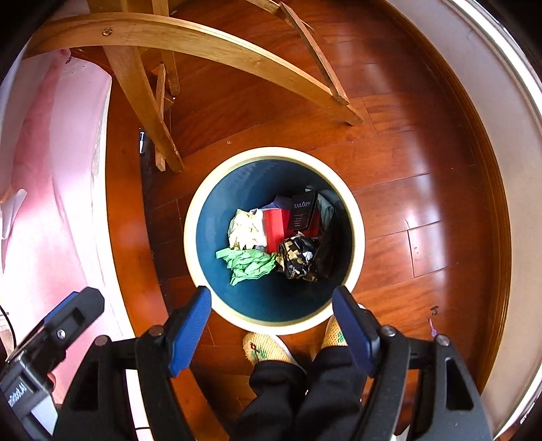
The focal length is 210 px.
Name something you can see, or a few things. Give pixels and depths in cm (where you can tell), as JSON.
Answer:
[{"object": "black box", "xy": [303, 210], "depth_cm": 35.6}, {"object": "crumpled green paper", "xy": [247, 265], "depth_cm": 34.8}, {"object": "pink rug", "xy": [47, 169]}, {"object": "round bin", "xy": [356, 217], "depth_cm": 22.0}, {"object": "red box", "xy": [274, 229], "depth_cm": 35.5}]

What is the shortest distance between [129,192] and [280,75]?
39.7 cm

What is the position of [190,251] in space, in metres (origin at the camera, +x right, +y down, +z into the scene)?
(-0.116, 0.026, 0.283)

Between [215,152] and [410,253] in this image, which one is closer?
[410,253]

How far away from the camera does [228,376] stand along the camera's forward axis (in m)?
0.579

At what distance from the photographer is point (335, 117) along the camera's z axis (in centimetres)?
44.1

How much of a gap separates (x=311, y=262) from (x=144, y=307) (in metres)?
0.358

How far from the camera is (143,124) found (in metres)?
0.274

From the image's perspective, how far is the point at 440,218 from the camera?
0.386m

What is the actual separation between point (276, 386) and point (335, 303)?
1.378 feet

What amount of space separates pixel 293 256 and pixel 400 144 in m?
0.390

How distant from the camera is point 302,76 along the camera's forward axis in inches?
9.20

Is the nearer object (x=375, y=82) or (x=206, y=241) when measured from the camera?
(x=206, y=241)

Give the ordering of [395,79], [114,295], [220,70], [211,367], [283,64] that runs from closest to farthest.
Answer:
1. [283,64]
2. [114,295]
3. [395,79]
4. [220,70]
5. [211,367]

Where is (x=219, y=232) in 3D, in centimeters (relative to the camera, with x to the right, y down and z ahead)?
(-8.7, -0.2, 34.1)

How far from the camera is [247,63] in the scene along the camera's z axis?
0.192 metres

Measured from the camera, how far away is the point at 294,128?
1.544 ft

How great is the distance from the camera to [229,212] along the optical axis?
0.347m
